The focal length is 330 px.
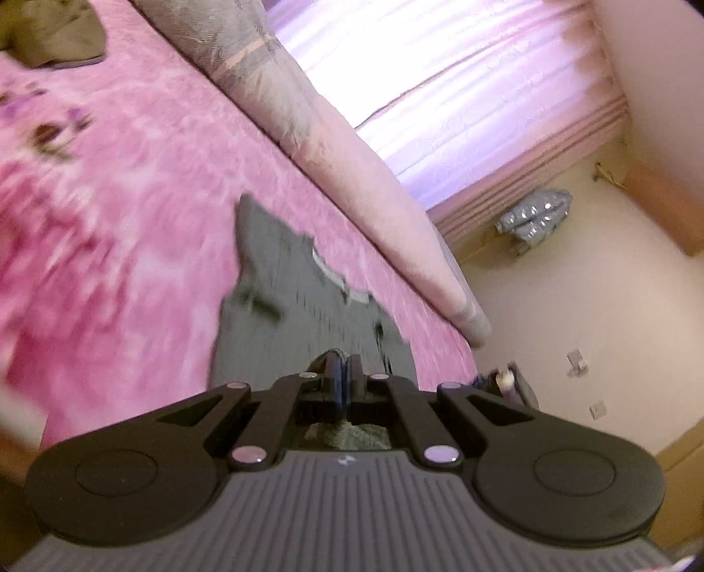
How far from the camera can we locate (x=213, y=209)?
39.4cm

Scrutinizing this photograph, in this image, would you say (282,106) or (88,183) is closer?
(88,183)

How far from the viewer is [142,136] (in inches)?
12.82

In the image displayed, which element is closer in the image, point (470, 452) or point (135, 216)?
point (470, 452)

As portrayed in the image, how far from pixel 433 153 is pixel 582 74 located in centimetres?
142.5

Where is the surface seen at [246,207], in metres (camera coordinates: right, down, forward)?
(-0.150, -0.121, 0.457)

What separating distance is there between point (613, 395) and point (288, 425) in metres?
2.090

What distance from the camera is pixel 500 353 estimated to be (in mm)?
1992

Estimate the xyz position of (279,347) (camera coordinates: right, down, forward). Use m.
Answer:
(-0.077, 0.065, 0.359)

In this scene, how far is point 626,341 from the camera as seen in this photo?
144.2cm

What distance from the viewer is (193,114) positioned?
0.456 meters

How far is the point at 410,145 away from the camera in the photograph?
1798 millimetres

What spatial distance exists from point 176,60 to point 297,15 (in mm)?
1134

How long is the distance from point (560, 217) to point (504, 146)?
0.665 meters

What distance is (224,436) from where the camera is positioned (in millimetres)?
71

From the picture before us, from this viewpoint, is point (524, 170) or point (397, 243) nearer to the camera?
point (397, 243)

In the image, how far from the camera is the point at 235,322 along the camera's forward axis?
0.323 meters
